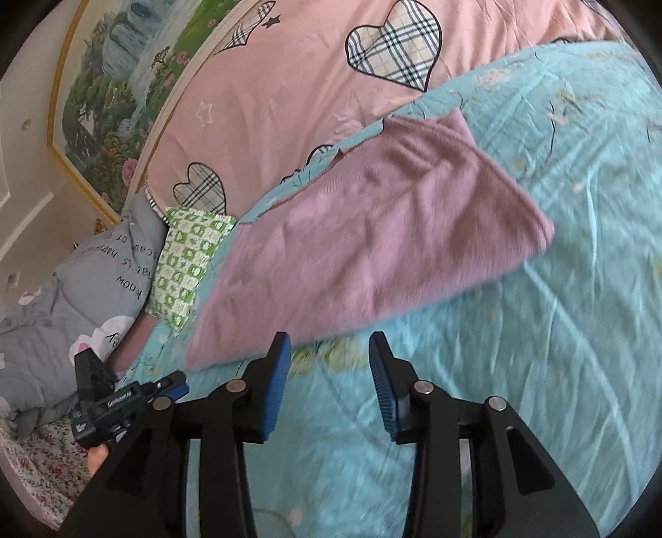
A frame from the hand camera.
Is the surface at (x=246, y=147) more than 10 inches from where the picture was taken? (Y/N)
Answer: Y
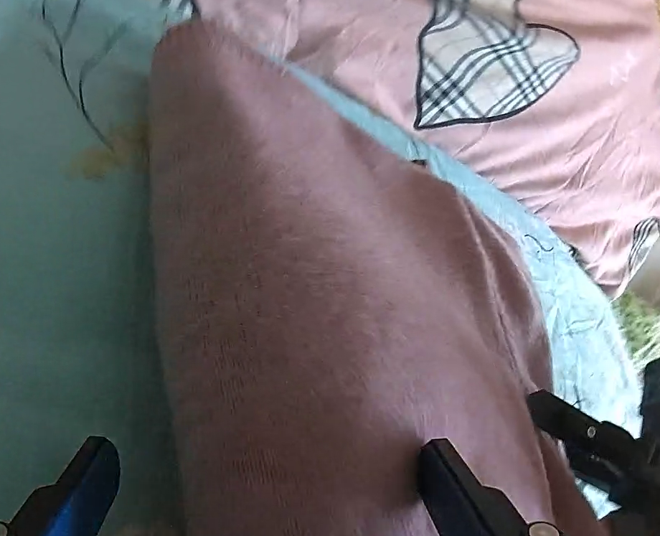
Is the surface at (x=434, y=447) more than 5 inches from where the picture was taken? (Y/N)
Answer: N
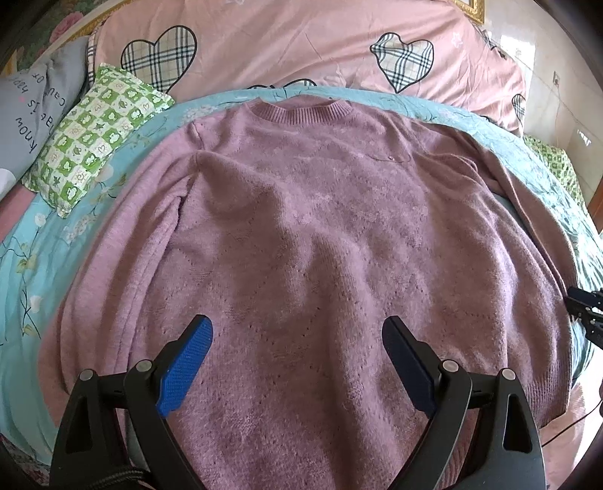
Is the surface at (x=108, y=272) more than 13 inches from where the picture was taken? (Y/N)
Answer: N
